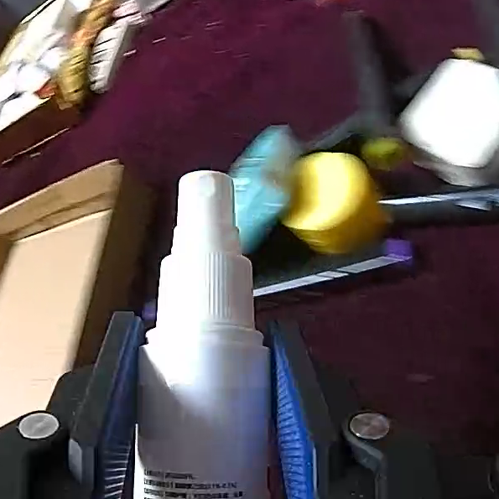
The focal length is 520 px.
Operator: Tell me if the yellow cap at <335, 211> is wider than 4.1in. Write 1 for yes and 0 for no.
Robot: 0
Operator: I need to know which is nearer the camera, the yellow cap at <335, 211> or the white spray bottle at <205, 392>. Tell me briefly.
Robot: The white spray bottle sits closer.
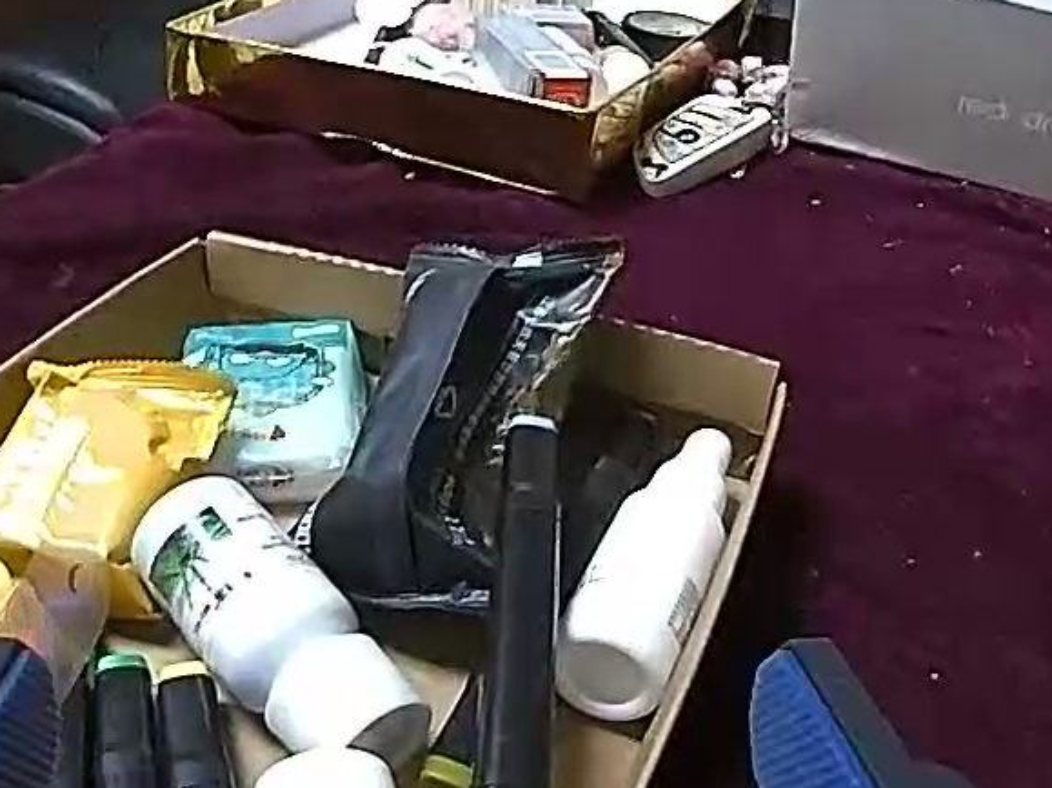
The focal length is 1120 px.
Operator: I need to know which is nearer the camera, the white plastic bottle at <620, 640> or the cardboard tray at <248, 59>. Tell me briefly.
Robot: The white plastic bottle sits closer.
